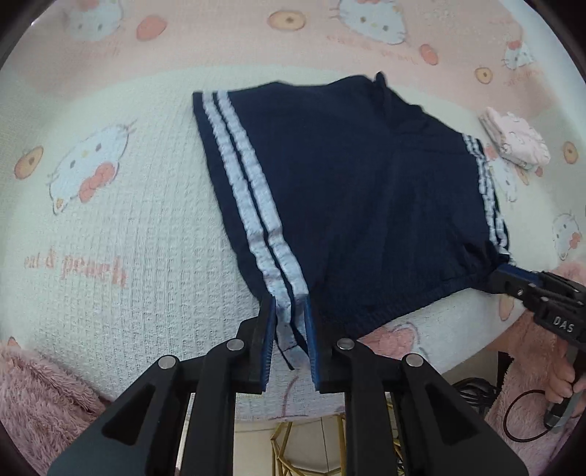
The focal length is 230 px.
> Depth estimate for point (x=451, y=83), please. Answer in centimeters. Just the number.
35.9
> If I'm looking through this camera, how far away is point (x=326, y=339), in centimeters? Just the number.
8.3
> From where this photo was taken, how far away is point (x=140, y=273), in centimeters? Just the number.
15.6
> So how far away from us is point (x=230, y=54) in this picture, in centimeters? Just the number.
27.7
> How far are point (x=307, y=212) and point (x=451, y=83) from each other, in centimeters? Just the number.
59.0
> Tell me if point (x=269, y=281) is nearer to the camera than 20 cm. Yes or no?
yes
